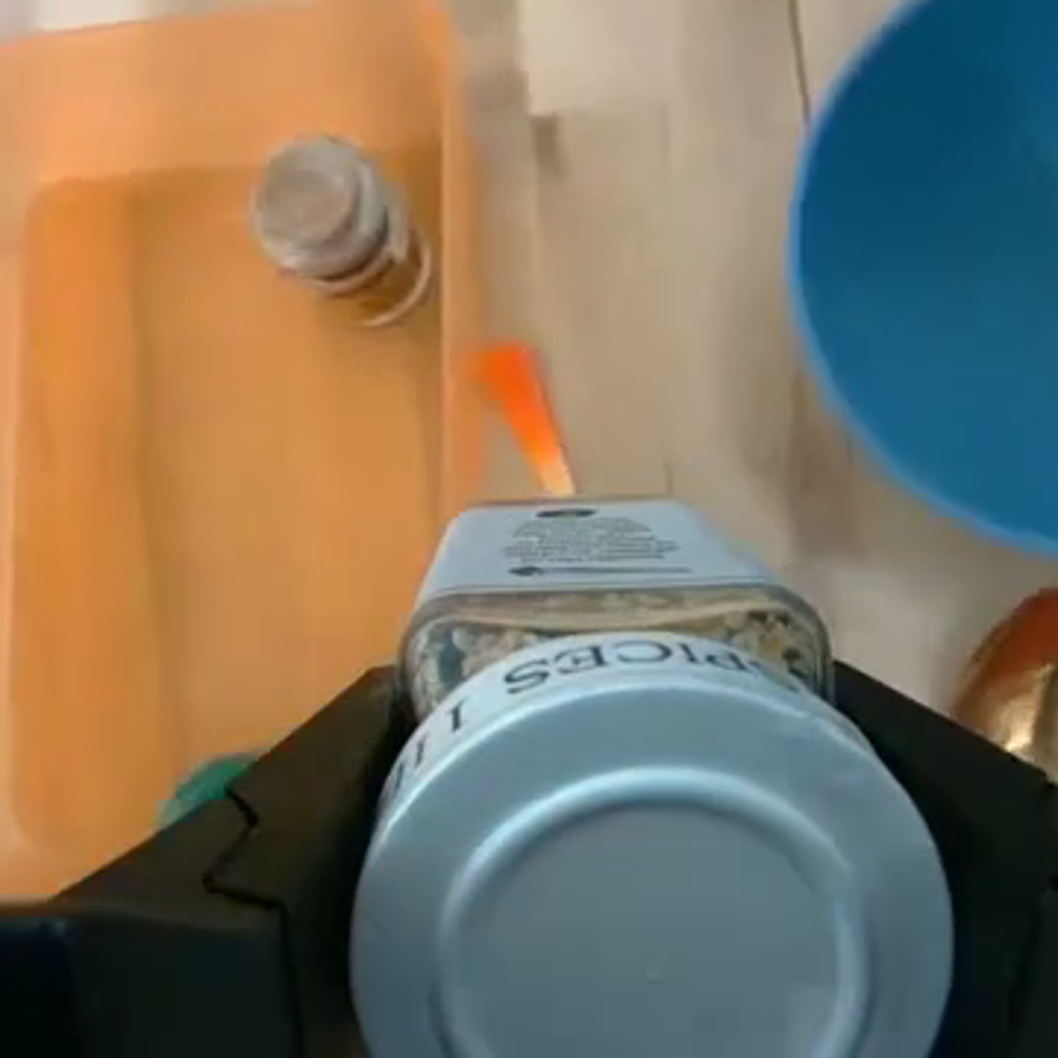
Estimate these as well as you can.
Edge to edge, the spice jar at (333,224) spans 38 mm.
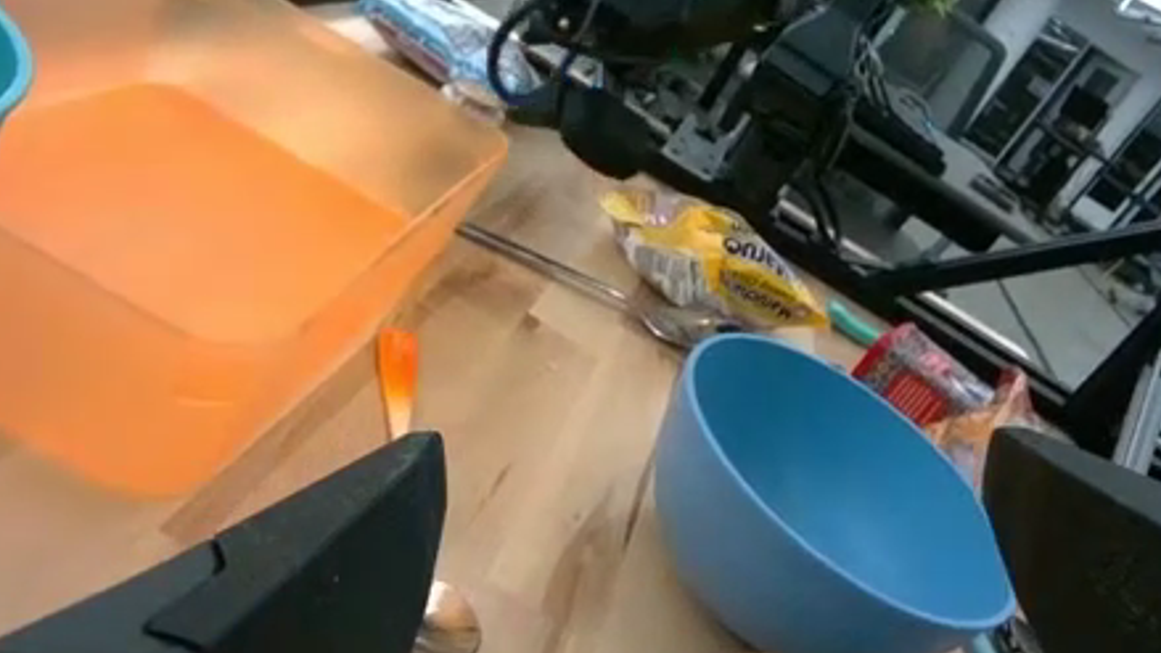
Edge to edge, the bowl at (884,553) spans 125 mm.
